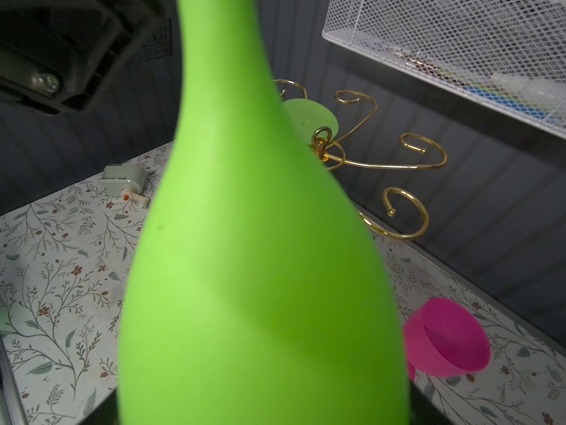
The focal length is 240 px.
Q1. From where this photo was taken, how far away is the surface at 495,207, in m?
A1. 0.486

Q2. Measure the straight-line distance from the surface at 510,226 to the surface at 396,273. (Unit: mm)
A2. 220

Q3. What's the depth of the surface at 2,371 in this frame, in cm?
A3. 34.7

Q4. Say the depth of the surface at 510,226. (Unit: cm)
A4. 48.6

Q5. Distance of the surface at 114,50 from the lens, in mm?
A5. 81

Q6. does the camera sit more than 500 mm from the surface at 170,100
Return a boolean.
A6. True

